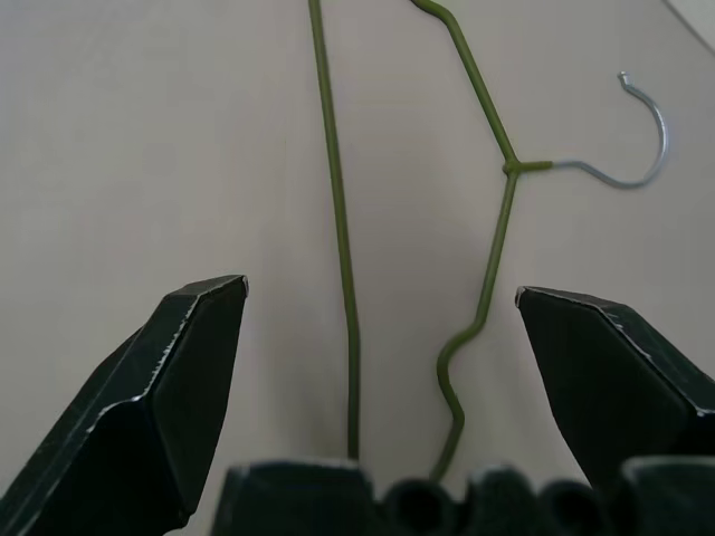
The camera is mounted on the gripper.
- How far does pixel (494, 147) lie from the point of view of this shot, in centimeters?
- The distance from the camera to pixel (494, 147) is 17.5 cm.
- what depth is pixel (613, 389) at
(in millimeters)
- Pixel (613, 389) has a depth from the camera of 68 mm.
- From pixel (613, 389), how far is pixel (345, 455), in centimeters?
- Measured in 3D, the distance from pixel (613, 389) to pixel (345, 455) is 9.6 cm.
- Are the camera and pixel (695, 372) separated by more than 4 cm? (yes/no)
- Yes
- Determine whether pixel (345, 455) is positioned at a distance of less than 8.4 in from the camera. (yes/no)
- Yes
